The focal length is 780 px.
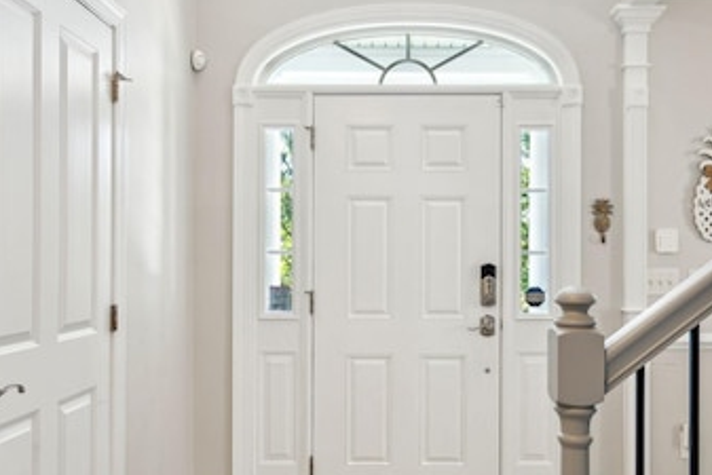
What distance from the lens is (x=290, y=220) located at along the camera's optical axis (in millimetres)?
3912

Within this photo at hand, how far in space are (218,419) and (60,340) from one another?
161 cm

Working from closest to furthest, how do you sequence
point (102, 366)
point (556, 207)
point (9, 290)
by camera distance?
point (9, 290), point (102, 366), point (556, 207)

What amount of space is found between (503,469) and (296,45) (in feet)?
7.69

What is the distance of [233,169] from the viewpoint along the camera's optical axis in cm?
390

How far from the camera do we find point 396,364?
3.82m

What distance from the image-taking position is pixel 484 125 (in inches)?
151

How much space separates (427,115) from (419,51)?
0.38 metres

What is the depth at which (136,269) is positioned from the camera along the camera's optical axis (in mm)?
3053

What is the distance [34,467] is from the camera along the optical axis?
2.22 metres

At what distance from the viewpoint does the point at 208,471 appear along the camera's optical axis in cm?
385

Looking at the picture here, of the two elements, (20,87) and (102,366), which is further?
(102,366)

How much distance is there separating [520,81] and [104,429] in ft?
8.43

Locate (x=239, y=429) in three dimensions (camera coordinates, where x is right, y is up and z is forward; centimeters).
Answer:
(-57, -95, 383)

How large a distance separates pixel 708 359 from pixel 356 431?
5.86 ft

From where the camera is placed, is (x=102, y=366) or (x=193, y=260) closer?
(x=102, y=366)

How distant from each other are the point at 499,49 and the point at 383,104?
68 cm

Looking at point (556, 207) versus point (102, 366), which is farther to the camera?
point (556, 207)

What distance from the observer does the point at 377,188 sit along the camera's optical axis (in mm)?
3848

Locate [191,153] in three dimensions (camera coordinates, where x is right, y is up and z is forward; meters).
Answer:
(-0.80, 0.41, 3.87)

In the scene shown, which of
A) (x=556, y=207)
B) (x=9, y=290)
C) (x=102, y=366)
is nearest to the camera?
(x=9, y=290)

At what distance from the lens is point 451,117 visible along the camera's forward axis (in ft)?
12.6

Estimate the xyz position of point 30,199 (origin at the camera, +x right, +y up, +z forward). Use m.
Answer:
(-0.90, 0.10, 2.23)
